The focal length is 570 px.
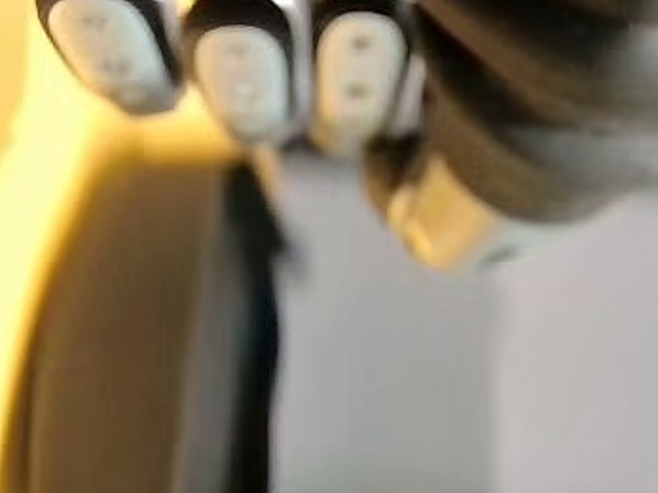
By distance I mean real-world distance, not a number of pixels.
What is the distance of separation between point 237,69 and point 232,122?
0.012 m

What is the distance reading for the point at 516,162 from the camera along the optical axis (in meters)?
0.067

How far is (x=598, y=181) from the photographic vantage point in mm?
67

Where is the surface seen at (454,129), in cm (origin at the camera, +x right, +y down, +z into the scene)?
(1.5, -1.4, 7.0)

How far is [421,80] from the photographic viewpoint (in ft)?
0.309

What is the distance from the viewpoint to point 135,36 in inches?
3.41

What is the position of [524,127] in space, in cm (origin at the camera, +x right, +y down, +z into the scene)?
(2.1, -1.3, 6.3)

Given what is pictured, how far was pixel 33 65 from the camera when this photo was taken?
148 mm

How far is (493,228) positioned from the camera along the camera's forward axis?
0.082 metres

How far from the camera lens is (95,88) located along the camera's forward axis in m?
0.094

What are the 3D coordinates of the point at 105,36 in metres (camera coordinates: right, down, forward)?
(-0.035, -0.033, 0.085)

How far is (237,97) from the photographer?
10.0 centimetres

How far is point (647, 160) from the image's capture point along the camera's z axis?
6.5 cm
